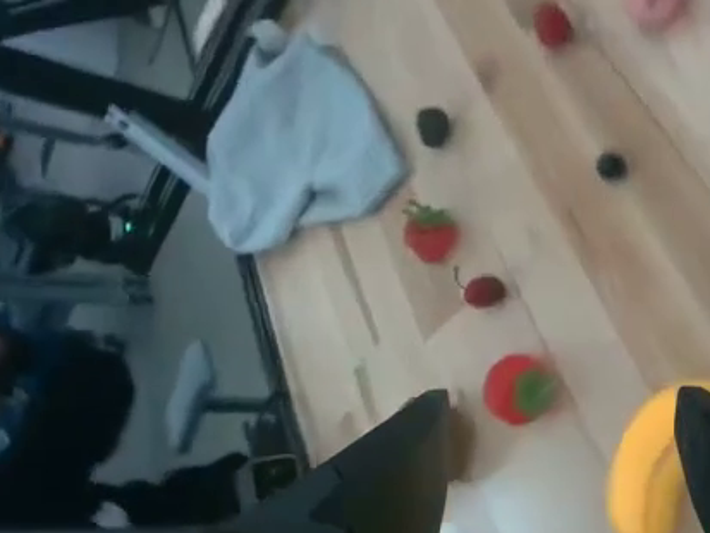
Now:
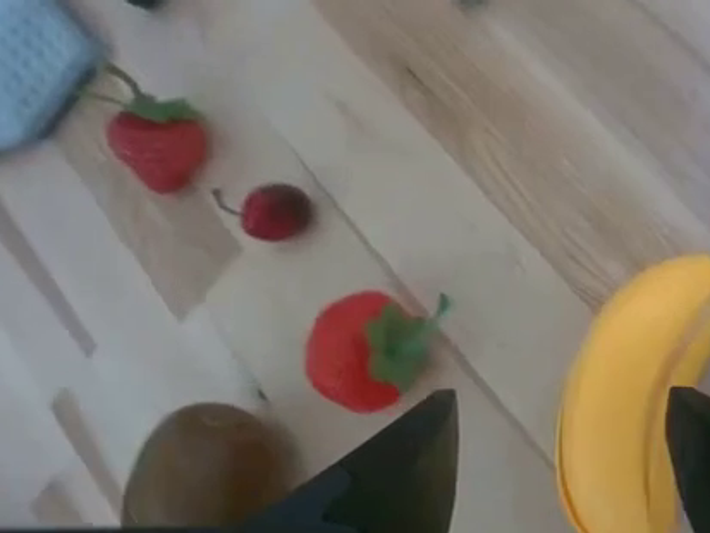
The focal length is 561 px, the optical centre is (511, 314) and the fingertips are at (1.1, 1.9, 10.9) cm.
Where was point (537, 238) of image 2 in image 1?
[628, 341]
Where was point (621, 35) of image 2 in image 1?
[701, 221]
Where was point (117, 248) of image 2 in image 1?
[399, 289]
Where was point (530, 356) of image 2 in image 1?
[611, 412]
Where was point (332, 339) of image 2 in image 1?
[497, 381]
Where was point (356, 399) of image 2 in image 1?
[506, 417]
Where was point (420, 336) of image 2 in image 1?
[549, 387]
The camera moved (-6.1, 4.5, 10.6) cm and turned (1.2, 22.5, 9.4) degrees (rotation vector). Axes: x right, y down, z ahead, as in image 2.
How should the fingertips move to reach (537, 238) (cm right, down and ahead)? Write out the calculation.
In image 1: (628, 341)
Lens distortion: small
Corrected for the turn = (628, 341) rotated by (-1.2, -22.5, -9.4) degrees = (410, 352)
Shift in x = 410 - 537 = -127 px
Pixels from centre = 410 - 511 = -101 px
Depth = (focal length · move right - pixels from centre · move ahead) / shift = (561 · (-6.1) - (-101) · 10.6) / (-127) = (-3422.1 - (-1070.6)) / (-127) = -2351.5 / (-127) = 18.5 cm
Right of the camera = (x - centre x) · depth / focal length = (537 - 511) · 18.5 / 561 = 0.9 cm
Down from the camera = (y - centre y) · depth / focal length = (238 - 314) · 18.5 / 561 = -2.5 cm
From the fingertips = (right, down, depth) - fingertips = (0.9, -2.5, 18.5) - (1.1, 1.9, 10.9) = (-0.2, -4.4, 7.6) cm
Would closing now pinch that exact spot? no
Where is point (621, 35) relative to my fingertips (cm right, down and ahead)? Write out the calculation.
In image 1: (701, 221)
Lens distortion: small
Corrected for the turn = (701, 221) rotated by (-1.2, -22.5, -9.4) degrees = (459, 226)
Shift in y = 226 - 35 = 191 px
Pixels from centre = 226 - 314 = -88 px
Depth = (focal length · move down - pixels from centre · move ahead) / shift = (561 · 4.5 - (-88) · 10.6) / 191 = (2524.5 - (-932.8)) / 191 = 3457.3 / 191 = 18.1 cm
Right of the camera = (x - centre x) · depth / focal length = (621 - 511) · 18.1 / 561 = 3.5 cm
Down from the camera = (y - centre y) · depth / focal length = (35 - 314) · 18.1 / 561 = -9.0 cm
From the fingertips = (right, down, depth) - fingertips = (3.5, -9.0, 18.1) - (1.1, 1.9, 10.9) = (2.4, -10.9, 7.2) cm
Would closing now pinch that exact spot? no
